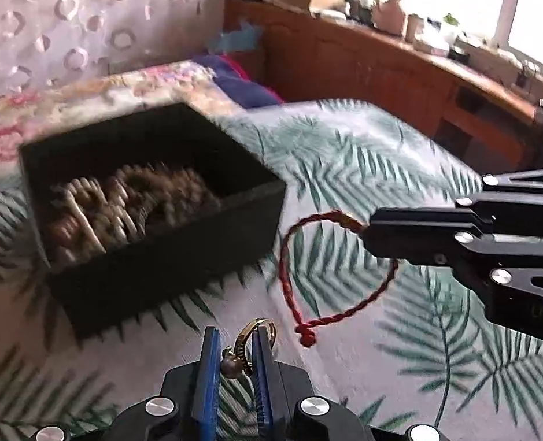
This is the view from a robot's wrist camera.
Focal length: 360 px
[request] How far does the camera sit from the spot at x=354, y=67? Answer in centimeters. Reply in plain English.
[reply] From where the picture was taken, the spot at x=354, y=67 is about 141.5 centimeters away.
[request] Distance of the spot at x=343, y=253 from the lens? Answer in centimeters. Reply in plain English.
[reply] The depth of the spot at x=343, y=253 is 23.3 centimeters.
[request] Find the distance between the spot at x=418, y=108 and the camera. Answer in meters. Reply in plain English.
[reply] The distance from the camera to the spot at x=418, y=108 is 1.243 meters.
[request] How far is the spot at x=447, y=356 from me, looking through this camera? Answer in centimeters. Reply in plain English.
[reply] The camera is separated from the spot at x=447, y=356 by 18.2 centimeters.
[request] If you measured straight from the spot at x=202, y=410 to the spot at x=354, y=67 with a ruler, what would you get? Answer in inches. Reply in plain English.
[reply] The 3D distance between the spot at x=202, y=410 and the spot at x=354, y=67 comes to 61.5 inches.
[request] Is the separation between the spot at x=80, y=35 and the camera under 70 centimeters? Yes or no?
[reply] no
